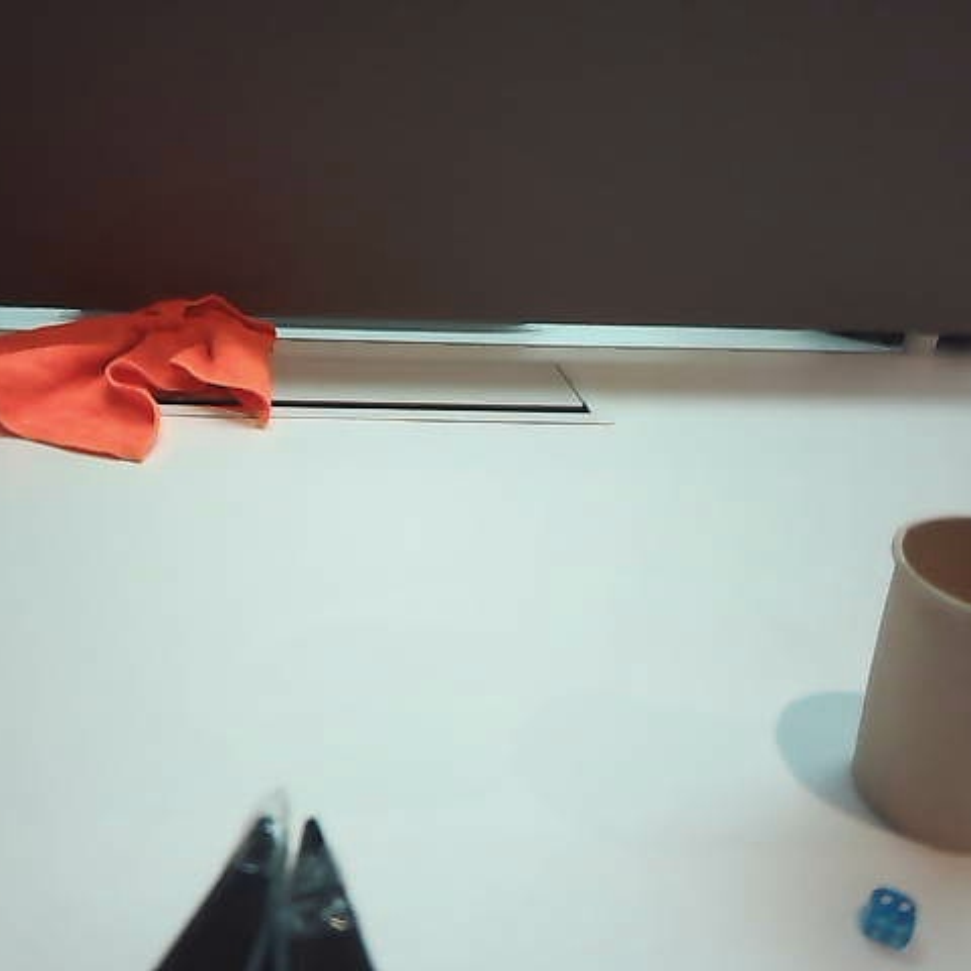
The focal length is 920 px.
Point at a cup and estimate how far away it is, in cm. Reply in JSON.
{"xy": [929, 747], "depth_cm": 28.9}
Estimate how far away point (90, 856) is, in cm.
28.4
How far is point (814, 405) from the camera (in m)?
0.653
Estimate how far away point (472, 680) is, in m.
0.368
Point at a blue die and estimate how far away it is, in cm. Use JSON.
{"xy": [889, 915], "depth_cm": 26.5}
